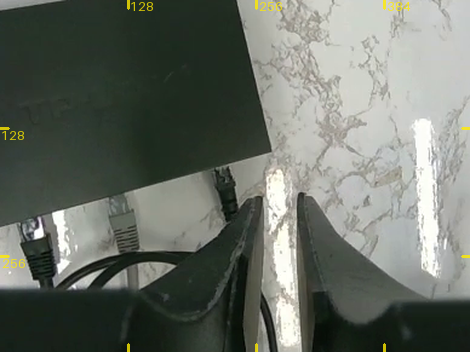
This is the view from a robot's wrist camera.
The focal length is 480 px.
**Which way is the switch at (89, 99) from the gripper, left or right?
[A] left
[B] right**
A

